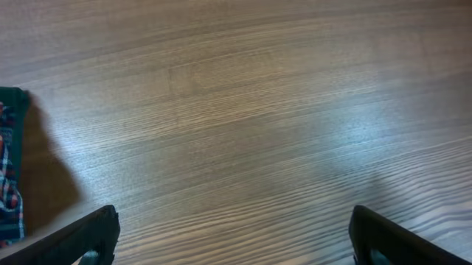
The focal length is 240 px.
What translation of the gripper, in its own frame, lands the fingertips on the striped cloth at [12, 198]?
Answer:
left by 270 millimetres; down by 124 millimetres; forward by 150 millimetres
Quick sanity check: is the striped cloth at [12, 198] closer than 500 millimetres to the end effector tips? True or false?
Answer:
true
